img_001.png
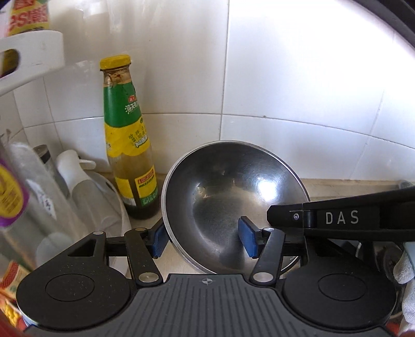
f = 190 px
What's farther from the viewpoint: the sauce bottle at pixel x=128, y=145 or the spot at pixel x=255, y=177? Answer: Farther: the sauce bottle at pixel x=128, y=145
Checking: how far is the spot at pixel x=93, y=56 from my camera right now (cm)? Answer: That's 22.1 cm.
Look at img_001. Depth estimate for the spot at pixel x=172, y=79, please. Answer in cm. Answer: That's 25.8 cm.
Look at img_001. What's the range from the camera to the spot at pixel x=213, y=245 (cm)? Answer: Roughly 13.9 cm from the viewpoint.
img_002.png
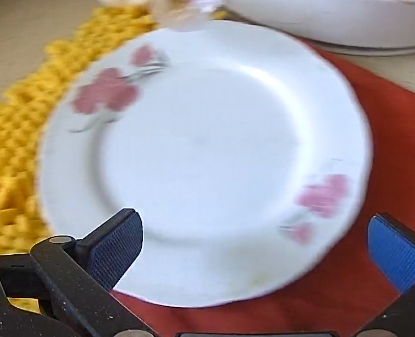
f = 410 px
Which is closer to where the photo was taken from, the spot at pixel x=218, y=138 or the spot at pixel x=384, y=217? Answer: That would be the spot at pixel x=384, y=217.
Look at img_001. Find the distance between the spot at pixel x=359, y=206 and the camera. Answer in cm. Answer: 6.1 cm or so.
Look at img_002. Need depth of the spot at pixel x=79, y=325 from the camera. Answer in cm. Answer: Approximately 7.0 cm.
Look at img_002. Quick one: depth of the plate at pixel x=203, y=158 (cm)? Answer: The camera is 21.9 cm from the plate at pixel x=203, y=158.
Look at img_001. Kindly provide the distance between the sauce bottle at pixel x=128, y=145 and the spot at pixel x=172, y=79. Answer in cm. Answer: They're about 11.5 cm apart.
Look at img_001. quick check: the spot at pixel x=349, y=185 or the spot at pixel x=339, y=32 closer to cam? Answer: The spot at pixel x=339, y=32 is closer to the camera.
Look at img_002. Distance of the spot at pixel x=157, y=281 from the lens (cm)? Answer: It's about 17.9 cm away.
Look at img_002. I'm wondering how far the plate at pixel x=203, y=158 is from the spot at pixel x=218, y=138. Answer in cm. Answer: 1.5 cm or so.
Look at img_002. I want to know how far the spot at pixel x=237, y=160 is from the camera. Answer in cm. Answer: Around 21.6 cm.
